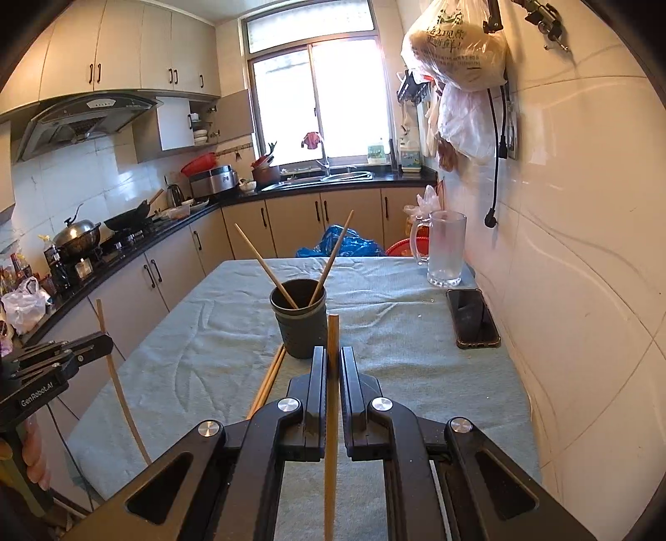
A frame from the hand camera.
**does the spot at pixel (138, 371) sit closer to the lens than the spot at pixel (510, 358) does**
no

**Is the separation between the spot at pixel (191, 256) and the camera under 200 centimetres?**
yes

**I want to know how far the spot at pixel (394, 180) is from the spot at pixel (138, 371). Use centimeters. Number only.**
147.2

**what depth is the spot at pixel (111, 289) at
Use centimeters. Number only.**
81.9

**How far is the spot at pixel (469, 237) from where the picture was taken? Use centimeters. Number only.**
86.6

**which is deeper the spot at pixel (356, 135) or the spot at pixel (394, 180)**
spot at pixel (356, 135)

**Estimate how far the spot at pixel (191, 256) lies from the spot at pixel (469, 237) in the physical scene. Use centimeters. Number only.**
145.5

